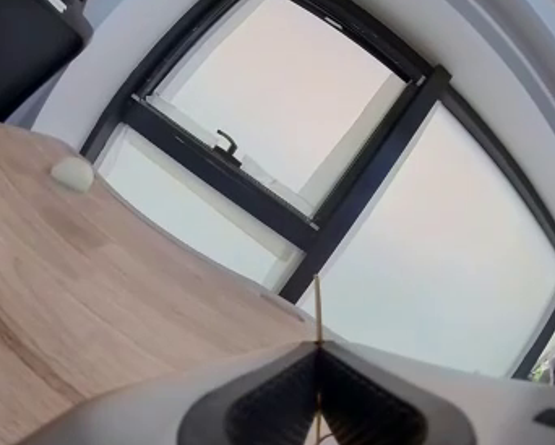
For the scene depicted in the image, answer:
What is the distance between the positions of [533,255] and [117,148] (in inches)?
80.58

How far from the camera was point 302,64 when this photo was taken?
0.820 metres

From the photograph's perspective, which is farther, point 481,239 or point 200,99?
point 481,239

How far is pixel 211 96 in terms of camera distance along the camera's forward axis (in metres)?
0.827

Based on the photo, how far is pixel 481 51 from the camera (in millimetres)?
554

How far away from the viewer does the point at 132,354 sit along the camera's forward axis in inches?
7.44

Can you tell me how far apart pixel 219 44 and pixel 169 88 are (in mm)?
248

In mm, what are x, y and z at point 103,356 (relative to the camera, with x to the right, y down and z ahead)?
(-145, 107, 167)

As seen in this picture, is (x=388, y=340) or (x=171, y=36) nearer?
(x=171, y=36)

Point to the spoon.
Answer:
(317, 317)

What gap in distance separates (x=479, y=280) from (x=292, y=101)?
1168mm

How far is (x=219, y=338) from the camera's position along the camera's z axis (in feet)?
0.959

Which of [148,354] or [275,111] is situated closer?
[148,354]

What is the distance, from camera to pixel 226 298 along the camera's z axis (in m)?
0.404

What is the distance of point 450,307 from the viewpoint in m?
0.929

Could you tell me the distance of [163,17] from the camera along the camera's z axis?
63.5 centimetres

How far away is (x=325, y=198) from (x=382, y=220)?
0.252 meters

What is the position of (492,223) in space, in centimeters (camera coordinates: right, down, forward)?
(101.4, 0.1, 90.0)
